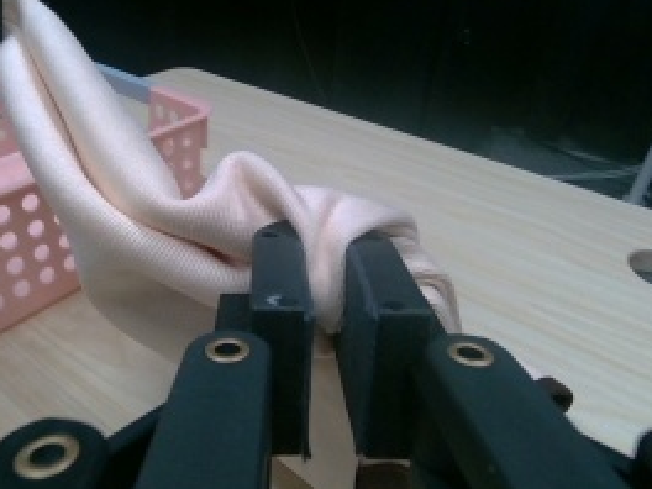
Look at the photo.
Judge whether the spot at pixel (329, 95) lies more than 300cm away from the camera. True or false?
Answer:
false
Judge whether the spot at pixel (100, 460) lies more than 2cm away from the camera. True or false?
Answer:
true
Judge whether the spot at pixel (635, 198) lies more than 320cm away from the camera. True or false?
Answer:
false
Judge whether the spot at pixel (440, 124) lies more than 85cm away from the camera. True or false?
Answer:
true
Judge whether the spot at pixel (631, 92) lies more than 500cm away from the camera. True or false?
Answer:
false
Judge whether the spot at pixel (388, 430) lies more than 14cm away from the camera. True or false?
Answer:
false
